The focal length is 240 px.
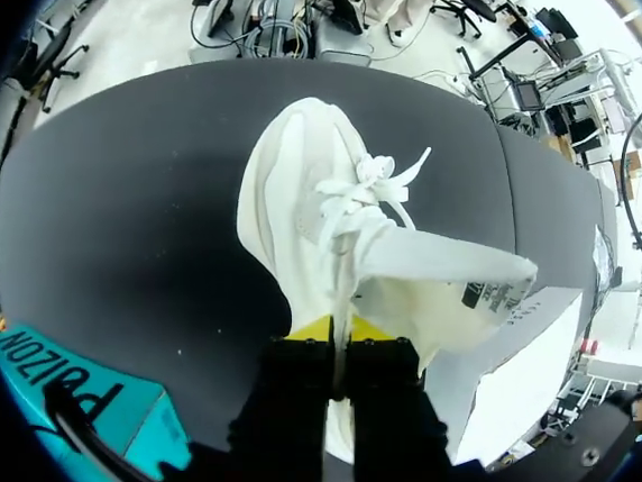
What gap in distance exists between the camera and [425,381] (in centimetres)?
26.2

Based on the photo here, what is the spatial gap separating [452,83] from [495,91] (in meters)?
0.354

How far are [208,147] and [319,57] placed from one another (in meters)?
0.830

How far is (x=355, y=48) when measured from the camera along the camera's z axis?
71.6cm

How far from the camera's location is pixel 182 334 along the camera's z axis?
208 millimetres

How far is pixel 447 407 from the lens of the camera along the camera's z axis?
0.683 feet

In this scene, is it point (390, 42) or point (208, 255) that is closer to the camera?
point (208, 255)

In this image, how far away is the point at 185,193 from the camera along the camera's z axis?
215mm

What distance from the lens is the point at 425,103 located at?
278mm

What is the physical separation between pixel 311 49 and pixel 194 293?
104.5 cm

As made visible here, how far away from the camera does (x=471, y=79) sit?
1.258 metres

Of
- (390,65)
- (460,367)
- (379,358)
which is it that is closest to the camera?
(379,358)

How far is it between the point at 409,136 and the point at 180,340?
1.201 feet

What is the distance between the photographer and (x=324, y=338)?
9.0 centimetres

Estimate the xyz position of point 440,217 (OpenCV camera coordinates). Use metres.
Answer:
(0.152, -0.029, 0.274)

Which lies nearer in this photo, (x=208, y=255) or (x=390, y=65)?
(x=208, y=255)

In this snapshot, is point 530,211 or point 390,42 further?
point 390,42

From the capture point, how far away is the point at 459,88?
1226 mm

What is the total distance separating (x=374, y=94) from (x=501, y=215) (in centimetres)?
27.4

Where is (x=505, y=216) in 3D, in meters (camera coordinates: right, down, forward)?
(0.307, -0.039, 0.305)

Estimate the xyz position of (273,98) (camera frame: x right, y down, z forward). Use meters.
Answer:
(-0.058, -0.164, 0.236)

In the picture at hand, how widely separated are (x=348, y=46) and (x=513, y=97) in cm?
124.4

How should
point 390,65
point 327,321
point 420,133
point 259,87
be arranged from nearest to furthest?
1. point 327,321
2. point 259,87
3. point 420,133
4. point 390,65
